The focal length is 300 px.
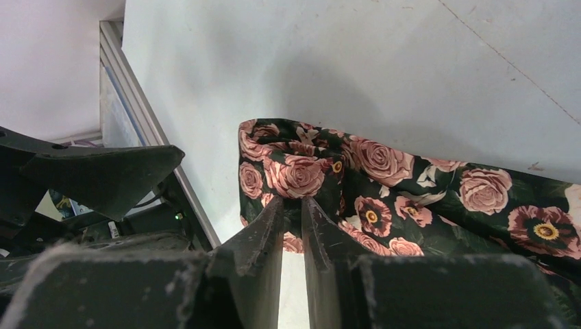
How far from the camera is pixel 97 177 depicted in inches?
8.19

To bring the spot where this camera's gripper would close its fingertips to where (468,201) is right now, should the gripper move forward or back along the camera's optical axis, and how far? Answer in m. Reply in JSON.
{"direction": "back", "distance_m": 0.026}

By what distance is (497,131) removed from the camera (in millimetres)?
114

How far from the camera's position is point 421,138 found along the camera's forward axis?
0.449 feet

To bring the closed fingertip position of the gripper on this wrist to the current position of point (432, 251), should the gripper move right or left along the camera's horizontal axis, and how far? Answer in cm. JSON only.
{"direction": "right", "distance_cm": 6.5}

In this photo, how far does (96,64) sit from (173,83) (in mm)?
283

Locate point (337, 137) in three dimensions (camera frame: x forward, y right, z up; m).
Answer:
(0.168, 0.025, 0.016)

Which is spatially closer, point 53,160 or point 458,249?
point 458,249

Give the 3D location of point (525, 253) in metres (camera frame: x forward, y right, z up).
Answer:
(0.115, 0.092, -0.035)

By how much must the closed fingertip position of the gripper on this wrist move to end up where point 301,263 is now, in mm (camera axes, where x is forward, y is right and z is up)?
(84, 7, -60)

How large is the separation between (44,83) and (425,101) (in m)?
0.579

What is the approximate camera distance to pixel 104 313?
3.1 cm

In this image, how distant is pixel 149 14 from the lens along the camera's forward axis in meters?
0.304

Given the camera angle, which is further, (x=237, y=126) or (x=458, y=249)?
(x=237, y=126)

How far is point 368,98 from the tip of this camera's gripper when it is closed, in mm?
65

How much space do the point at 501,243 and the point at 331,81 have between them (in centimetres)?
11.1

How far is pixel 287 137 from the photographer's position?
0.175 m

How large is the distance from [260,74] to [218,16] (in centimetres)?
6.1

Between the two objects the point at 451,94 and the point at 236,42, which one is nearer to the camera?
the point at 451,94

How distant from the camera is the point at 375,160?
14.9 centimetres

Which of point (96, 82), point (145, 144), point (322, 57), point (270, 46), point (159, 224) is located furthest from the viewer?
point (96, 82)

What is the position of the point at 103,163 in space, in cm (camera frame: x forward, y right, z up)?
(20.5, -13.2, 0.1)

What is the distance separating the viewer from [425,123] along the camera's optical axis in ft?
0.438

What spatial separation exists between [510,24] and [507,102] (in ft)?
0.089

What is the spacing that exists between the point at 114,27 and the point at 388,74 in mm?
445

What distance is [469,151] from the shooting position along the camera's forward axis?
0.404 feet

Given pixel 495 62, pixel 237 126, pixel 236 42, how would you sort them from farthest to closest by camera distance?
pixel 237 126, pixel 236 42, pixel 495 62
